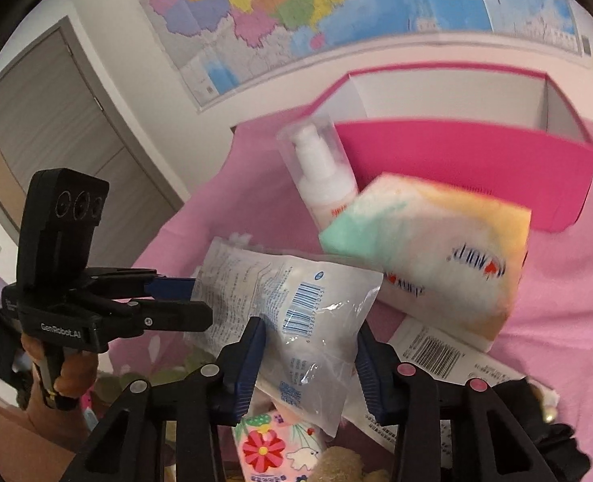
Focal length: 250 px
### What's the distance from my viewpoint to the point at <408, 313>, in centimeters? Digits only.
14.2

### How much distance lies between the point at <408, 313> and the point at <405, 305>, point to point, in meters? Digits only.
0.007

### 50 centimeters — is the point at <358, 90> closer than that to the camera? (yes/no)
yes

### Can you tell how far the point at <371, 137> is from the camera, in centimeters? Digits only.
18.4

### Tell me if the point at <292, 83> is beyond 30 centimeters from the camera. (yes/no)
yes

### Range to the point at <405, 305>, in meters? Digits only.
0.141

